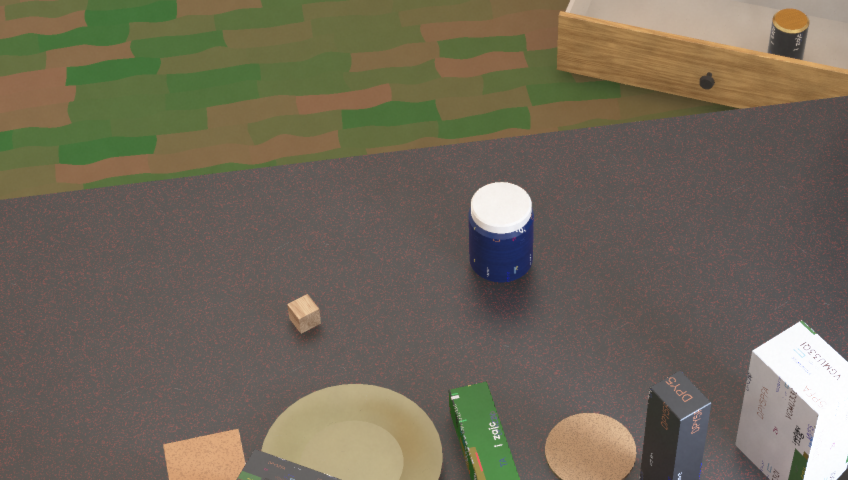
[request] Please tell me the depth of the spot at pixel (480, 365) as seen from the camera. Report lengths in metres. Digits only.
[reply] 1.96
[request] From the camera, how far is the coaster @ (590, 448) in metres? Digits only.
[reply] 1.88
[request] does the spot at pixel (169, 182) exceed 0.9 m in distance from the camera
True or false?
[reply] True.
